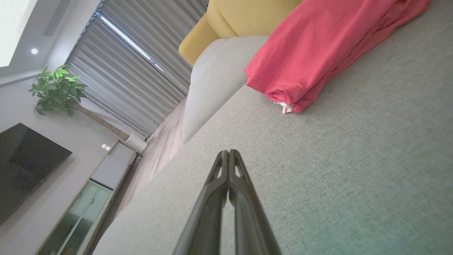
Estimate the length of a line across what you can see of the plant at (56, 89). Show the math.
Actual size ≈ 68.5 cm
Endpoints: (56, 110), (58, 67)
Apparent size = √((58 − 56)² + (110 − 67)²) = 43 px
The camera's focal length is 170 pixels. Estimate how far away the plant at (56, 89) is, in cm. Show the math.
Distance from the camera = focal length × actual size / apparent size = 170 × 68.5 / 43 = 270.8 cm
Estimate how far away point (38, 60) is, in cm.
285.9
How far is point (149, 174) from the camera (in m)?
2.043
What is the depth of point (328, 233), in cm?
12.5
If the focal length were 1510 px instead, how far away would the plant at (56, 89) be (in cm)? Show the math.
Distance from the camera = focal length × actual size / apparent size = 1510 × 68.5 / 43 = 2405.5 cm
